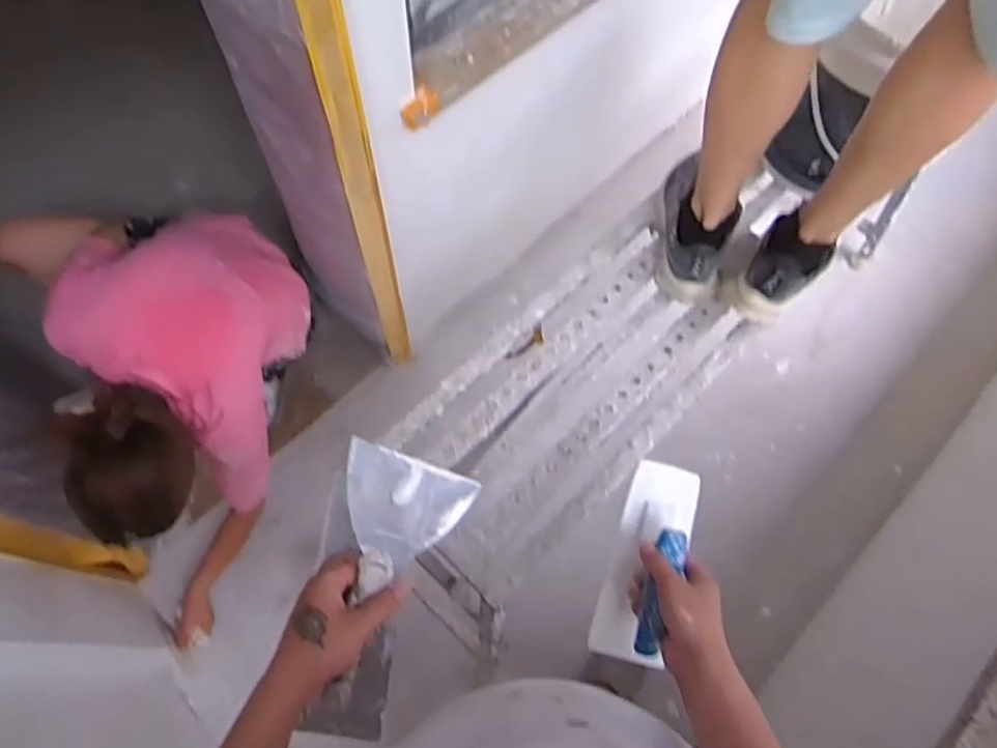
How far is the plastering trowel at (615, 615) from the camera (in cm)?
72.7
